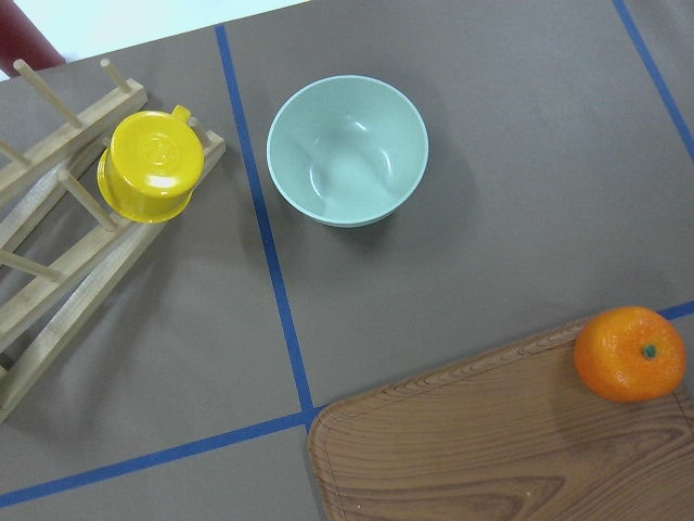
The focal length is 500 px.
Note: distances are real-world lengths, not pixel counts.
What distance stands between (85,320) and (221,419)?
0.15 m

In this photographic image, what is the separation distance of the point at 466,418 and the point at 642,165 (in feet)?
0.93

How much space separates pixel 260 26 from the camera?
0.53 m

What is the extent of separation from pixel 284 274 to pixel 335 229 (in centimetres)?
6.2

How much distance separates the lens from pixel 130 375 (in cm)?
43.5

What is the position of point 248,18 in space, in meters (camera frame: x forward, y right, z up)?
(0.530, -0.104, 0.257)

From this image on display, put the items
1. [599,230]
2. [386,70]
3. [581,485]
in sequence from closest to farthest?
[581,485] → [599,230] → [386,70]

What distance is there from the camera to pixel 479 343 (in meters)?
0.43

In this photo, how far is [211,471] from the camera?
0.41 m

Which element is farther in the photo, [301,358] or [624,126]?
[624,126]

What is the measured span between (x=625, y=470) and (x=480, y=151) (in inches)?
11.58

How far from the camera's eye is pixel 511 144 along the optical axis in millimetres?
477

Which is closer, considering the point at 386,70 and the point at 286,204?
the point at 286,204

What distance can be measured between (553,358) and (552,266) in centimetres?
8.3

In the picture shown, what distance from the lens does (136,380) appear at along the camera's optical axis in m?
0.43

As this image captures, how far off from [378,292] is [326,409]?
0.357 ft

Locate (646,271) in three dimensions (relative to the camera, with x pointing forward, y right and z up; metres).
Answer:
(0.438, 0.260, -0.007)

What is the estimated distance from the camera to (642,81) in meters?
0.49

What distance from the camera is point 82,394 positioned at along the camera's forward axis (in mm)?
432

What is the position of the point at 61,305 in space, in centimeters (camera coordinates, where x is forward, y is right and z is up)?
(45.1, -25.6, -3.8)

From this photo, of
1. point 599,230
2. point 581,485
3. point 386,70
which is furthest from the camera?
point 386,70

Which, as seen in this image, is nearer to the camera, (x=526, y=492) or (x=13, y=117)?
(x=526, y=492)

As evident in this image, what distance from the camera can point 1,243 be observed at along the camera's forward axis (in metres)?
0.46
